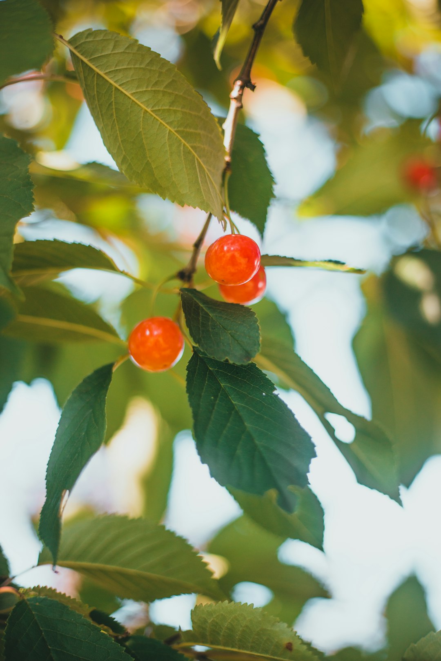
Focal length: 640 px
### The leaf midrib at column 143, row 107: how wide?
0.1 centimeters

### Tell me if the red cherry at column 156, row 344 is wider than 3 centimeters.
No

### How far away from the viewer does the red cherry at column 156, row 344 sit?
16.5 centimeters

